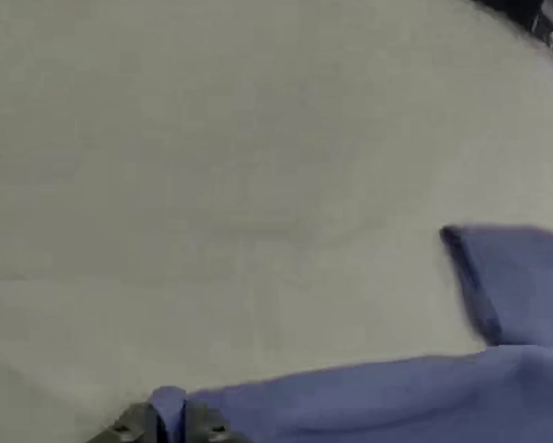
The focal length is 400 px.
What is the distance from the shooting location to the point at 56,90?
0.221m

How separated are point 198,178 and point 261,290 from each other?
0.070m

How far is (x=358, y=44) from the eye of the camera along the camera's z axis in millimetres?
389

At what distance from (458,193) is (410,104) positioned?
0.102 m

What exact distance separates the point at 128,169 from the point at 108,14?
213mm

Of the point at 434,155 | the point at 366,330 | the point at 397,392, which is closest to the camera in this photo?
the point at 397,392

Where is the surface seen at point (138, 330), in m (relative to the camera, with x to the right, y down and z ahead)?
(-0.053, 0.043, 0.146)

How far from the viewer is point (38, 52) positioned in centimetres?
24.5

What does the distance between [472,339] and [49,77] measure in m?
0.301

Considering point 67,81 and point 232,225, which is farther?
point 67,81

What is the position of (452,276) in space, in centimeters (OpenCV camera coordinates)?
(9.8, 2.9, 20.9)

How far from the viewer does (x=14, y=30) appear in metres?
0.261

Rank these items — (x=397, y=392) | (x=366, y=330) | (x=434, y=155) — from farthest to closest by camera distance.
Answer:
(x=434, y=155) → (x=366, y=330) → (x=397, y=392)

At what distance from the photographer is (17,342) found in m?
0.124

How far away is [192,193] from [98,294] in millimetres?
72

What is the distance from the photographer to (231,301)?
16.8 cm

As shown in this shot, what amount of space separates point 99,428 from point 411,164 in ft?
0.810

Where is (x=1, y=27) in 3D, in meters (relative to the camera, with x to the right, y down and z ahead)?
(-0.228, -0.177, 0.261)

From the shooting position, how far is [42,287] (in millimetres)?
142

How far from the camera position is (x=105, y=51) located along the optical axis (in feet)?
0.869

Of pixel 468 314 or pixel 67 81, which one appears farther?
pixel 67 81

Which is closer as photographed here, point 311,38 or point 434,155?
point 434,155

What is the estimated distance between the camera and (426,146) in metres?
0.297
